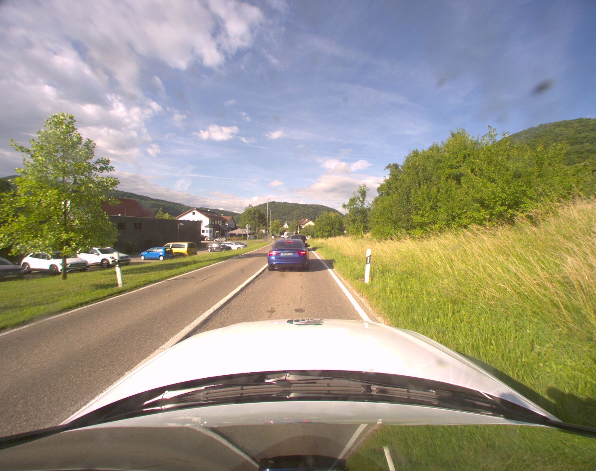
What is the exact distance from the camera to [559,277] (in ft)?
9.99

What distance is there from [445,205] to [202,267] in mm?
12526

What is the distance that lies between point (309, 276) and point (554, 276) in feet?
19.7

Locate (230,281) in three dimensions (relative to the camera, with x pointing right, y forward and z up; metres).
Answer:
(-2.44, 7.59, -1.58)

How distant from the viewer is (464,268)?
523 cm

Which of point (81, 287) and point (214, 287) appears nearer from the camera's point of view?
point (214, 287)

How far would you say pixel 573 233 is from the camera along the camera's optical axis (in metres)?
5.21

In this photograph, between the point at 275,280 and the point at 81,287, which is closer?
the point at 275,280

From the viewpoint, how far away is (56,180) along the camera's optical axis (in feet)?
37.0

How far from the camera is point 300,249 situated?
29.8ft

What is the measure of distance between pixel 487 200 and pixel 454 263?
3.66m

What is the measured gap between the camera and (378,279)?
6315 mm

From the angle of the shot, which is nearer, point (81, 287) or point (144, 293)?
point (144, 293)

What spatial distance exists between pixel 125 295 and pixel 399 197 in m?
14.0

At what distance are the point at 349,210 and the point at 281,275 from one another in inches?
1421

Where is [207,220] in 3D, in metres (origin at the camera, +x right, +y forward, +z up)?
(-31.05, 73.01, 4.27)

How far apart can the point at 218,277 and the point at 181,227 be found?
139 ft

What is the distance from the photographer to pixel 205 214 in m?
75.7

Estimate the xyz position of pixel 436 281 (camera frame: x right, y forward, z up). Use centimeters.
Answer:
(322, 536, -112)

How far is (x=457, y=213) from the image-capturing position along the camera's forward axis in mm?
10131

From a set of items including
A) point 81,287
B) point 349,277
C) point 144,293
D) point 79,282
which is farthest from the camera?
point 79,282

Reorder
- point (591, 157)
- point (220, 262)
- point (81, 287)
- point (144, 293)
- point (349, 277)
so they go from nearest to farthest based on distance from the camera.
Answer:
point (144, 293) < point (349, 277) < point (81, 287) < point (220, 262) < point (591, 157)

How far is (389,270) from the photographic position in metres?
7.69
